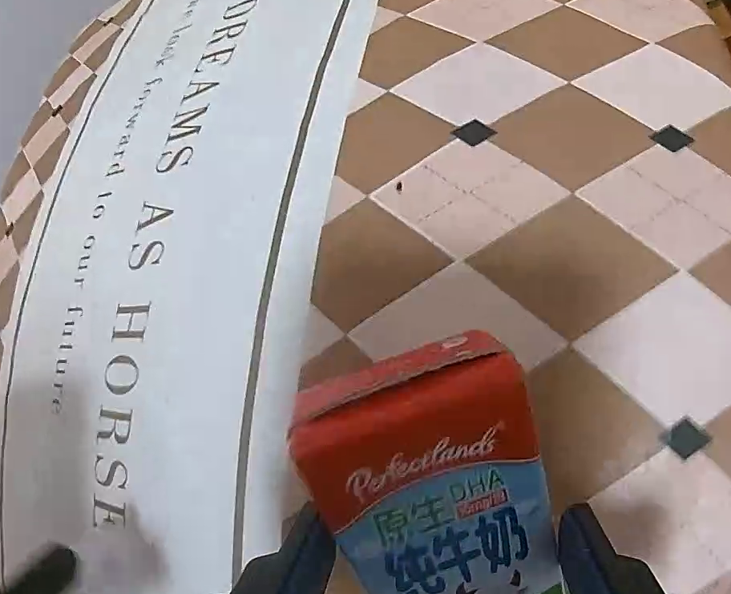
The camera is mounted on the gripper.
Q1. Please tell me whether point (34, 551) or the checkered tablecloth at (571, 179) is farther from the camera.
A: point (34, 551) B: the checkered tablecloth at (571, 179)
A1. A

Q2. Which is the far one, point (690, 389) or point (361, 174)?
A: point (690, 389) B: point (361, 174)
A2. B

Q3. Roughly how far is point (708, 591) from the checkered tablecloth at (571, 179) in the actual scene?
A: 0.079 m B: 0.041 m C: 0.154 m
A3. C

